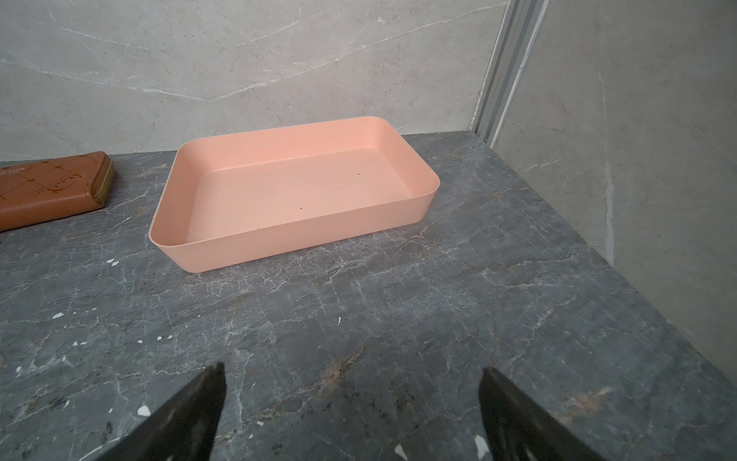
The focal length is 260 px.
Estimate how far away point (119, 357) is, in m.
0.189
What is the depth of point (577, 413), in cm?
17.1
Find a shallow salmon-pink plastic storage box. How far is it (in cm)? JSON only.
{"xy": [267, 193], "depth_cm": 33.1}
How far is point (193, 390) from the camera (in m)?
0.079
